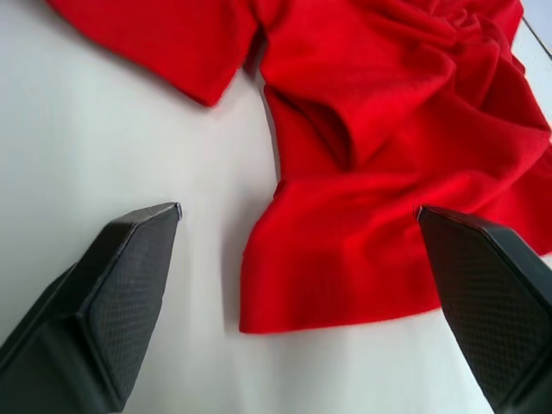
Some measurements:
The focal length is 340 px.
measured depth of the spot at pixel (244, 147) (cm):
12.5
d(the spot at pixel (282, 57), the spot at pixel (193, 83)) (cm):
4.3
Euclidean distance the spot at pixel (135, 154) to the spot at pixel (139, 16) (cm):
5.1
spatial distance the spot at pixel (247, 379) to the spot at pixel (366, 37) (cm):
17.5
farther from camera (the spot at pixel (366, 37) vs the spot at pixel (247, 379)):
spot at pixel (366, 37)
